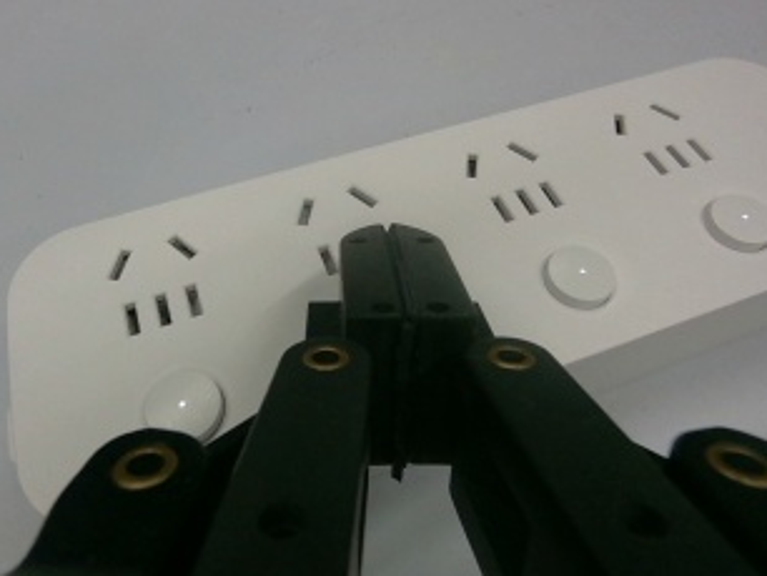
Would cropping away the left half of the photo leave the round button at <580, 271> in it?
yes
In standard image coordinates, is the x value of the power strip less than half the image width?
no
